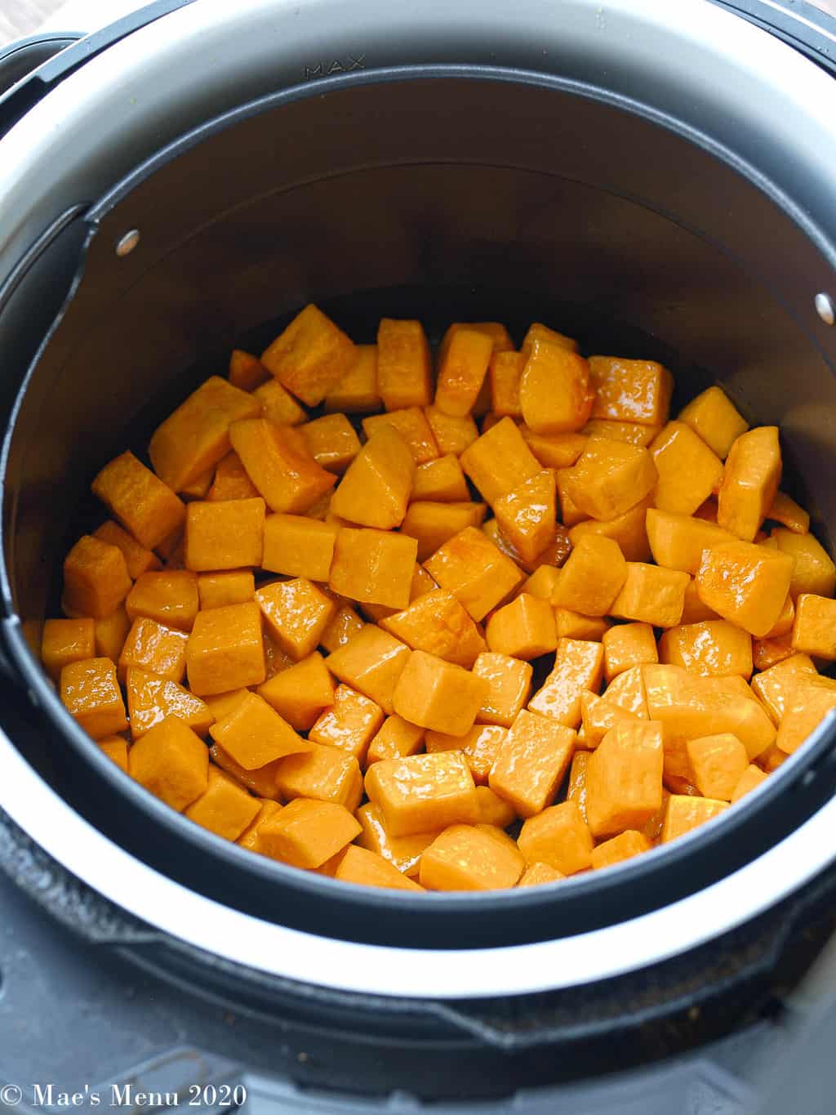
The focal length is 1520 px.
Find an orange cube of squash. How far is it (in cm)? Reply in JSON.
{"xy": [749, 482], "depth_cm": 41.2}
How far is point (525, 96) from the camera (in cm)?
38.3
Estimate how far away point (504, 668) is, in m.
0.412
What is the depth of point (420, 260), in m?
0.440
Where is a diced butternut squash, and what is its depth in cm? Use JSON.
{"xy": [624, 778], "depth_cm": 37.8}
